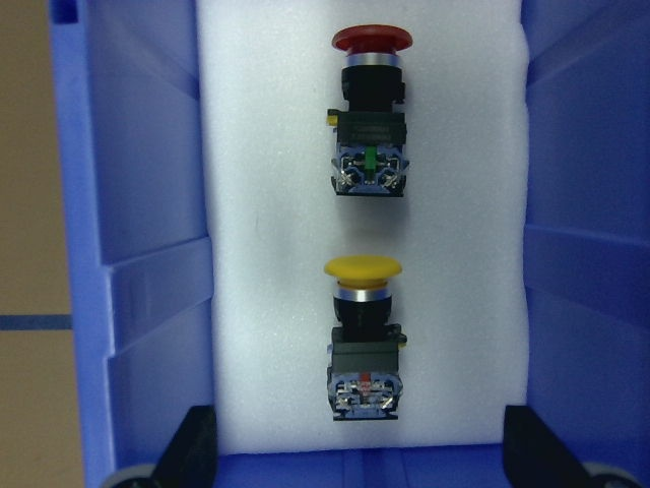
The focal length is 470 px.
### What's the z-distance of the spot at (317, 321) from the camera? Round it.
0.26 meters

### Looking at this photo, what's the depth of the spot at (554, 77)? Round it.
0.22 meters

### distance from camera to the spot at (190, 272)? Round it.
0.23 meters

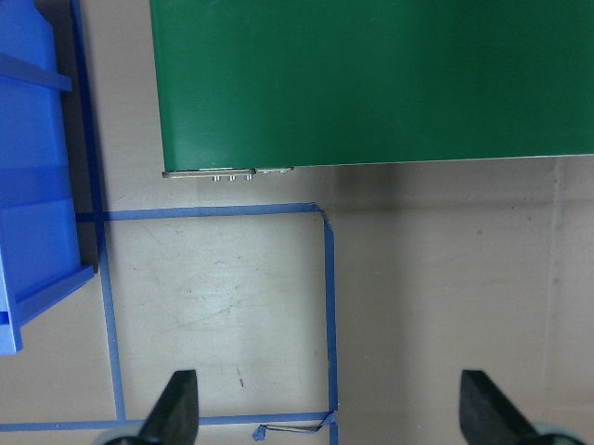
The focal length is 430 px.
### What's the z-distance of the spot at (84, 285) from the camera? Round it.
0.46 meters

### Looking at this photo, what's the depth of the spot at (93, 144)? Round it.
0.44 meters

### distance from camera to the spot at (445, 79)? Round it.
0.37 meters

